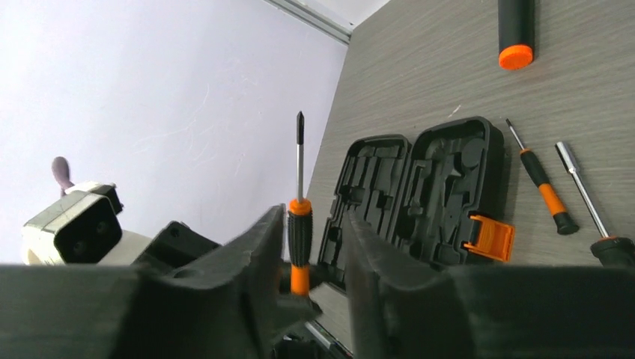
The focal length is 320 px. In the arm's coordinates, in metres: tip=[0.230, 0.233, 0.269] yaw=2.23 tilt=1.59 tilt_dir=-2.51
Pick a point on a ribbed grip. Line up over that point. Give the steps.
Ribbed grip: at (300, 222)
Where the gripper would land: (610, 311)
Offset right in the image ≈ -0.013 m
Offset up in the image ≈ 0.005 m
Image right, in the arm's axes = (cos(yaw), sin(yaw)) = (cos(2.23), sin(2.23)) = (-0.612, 0.790)
Image up, in the arm's axes = (-sin(yaw), cos(yaw)) = (-0.790, -0.612)
Move = offset right * image right + offset up * image up = -0.013 * (-0.612, 0.790) + 0.005 * (-0.790, -0.612) = (0.004, -0.013) m
New position = tip + move = (0.230, 0.233) + (0.004, -0.013) = (0.234, 0.220) m
Distance to move = sqrt(0.004^2 + (-0.013)^2) = 0.014 m
Lined up before the move (within 0.02 m)? 0.014 < 0.02, so yes
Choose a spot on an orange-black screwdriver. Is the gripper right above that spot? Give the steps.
Orange-black screwdriver: at (567, 227)
Where the gripper would land: (610, 311)
Offset right in the image ≈ 0.010 m, ignoring height (the point only appears left of the landing spot because of the viewpoint)
Offset up in the image ≈ 0.064 m
Image right, in the arm's axes = (cos(yaw), sin(yaw)) = (cos(2.23), sin(2.23)) = (-0.612, 0.790)
Image up, in the arm's axes = (-sin(yaw), cos(yaw)) = (-0.790, -0.612)
Move = offset right * image right + offset up * image up = 0.010 * (-0.612, 0.790) + 0.064 * (-0.790, -0.612) = (-0.057, -0.031) m
New position = tip + move = (0.230, 0.233) + (-0.057, -0.031) = (0.173, 0.202) m
Distance to move = sqrt((-0.057)^2 + (-0.031)^2) = 0.065 m
Lined up (within 0.02 m)? 0.065 >= 0.02, so no
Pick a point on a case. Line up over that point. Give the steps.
Case: at (424, 188)
Where the gripper would land: (610, 311)
Offset right in the image ≈ -0.104 m
Offset up in the image ≈ 0.182 m
Image right, in the arm's axes = (cos(yaw), sin(yaw)) = (cos(2.23), sin(2.23)) = (-0.612, 0.790)
Image up, in the arm's axes = (-sin(yaw), cos(yaw)) = (-0.790, -0.612)
Move = offset right * image right + offset up * image up = -0.104 * (-0.612, 0.790) + 0.182 * (-0.790, -0.612) = (-0.080, -0.194) m
New position = tip + move = (0.230, 0.233) + (-0.080, -0.194) = (0.150, 0.039) m
Distance to move = sqrt((-0.080)^2 + (-0.194)^2) = 0.210 m
Lined up before the move (within 0.02 m)? 0.210 >= 0.02, so no
